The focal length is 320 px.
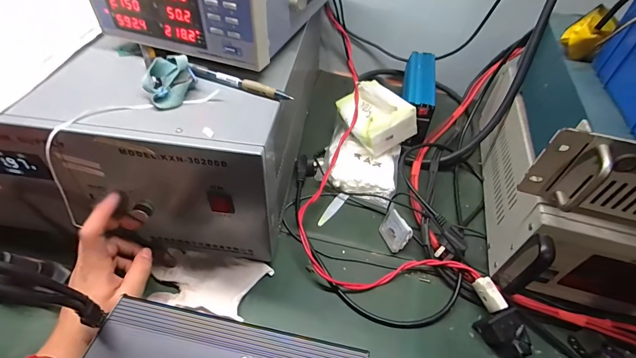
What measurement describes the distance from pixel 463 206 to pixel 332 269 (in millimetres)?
250

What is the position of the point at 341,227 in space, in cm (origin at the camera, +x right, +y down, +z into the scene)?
(3.6, 7.5, 49.8)

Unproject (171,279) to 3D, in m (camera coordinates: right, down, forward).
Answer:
(-0.189, 0.130, 0.417)

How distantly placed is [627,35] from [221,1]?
0.413 meters

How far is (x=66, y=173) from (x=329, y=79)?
616mm

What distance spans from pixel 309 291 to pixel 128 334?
8.26 inches

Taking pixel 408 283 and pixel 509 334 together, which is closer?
pixel 509 334

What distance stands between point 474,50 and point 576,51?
372 millimetres

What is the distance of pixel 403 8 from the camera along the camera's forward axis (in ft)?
2.714

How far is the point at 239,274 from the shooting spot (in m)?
0.428

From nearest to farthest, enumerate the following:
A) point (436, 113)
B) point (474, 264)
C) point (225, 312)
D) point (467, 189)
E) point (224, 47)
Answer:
point (224, 47) → point (225, 312) → point (474, 264) → point (467, 189) → point (436, 113)

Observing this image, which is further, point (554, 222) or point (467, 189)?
point (467, 189)

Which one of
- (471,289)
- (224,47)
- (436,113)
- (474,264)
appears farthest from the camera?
(436,113)

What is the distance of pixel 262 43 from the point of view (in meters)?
0.344

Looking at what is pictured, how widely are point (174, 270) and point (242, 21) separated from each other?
318mm

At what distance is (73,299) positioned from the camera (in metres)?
0.276

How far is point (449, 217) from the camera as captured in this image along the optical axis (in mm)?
523

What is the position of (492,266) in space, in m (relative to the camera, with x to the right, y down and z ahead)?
(0.238, 0.120, 0.442)

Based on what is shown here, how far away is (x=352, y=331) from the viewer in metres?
0.386

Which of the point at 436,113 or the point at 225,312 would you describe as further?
the point at 436,113

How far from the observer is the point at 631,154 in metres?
0.293

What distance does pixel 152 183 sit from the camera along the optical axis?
0.430m

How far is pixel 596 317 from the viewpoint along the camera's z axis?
16.53 inches
